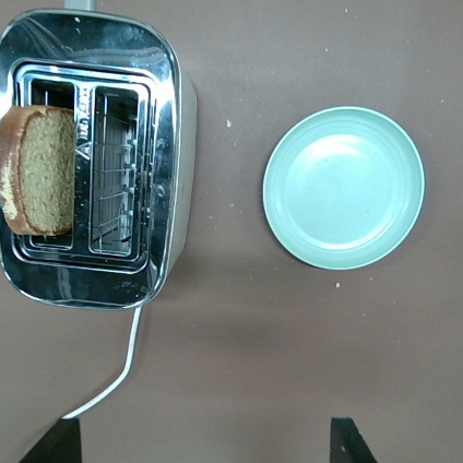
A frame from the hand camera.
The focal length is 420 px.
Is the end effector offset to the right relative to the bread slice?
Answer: yes
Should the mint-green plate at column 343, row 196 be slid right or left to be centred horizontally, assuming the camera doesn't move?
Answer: left
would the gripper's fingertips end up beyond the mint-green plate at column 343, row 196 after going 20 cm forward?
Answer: no
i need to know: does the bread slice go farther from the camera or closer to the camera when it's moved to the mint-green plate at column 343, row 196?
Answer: farther
